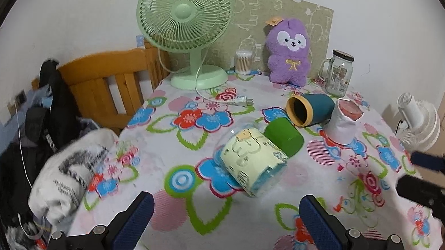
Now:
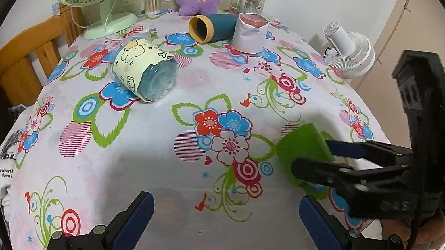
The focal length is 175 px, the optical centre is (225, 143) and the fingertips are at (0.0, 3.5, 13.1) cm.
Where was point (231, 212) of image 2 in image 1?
out of view
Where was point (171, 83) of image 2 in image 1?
[275, 178]
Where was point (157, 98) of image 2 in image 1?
[260, 194]
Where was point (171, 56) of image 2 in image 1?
[285, 157]
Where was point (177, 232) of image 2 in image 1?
out of view
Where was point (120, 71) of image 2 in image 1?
[230, 162]
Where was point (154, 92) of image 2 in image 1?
[260, 190]
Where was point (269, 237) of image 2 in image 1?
out of view
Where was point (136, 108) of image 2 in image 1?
[239, 200]
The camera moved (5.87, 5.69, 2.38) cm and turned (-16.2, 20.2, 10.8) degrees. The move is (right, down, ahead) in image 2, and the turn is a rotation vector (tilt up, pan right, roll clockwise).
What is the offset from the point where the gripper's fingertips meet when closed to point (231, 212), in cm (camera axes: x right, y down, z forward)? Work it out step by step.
Same point in image 1: out of view, so can't triangulate
Depth by eye ≈ 15.0 cm
Right of the camera ≈ 0.6 cm
Down from the camera ≈ 6.2 cm
From the fingertips = (right, down, depth) - fingertips = (0.6, 6.2, 15.0) - (0.0, 3.5, 13.1) = (0.6, 2.7, 1.9) cm
Between the fingers? no
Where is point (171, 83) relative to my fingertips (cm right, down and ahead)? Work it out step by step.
Same point in image 1: (275, 178)
Lens distortion: too large to triangulate
Depth by eye ≈ 21.7 cm
Right of the camera ≈ -7.2 cm
Down from the camera ≈ -8.1 cm
From the fingertips = (right, down, depth) - fingertips = (-7.2, -8.1, 21.7) - (0.0, 3.5, 13.1) = (-7.2, -11.6, 8.6) cm
Between the fingers? no
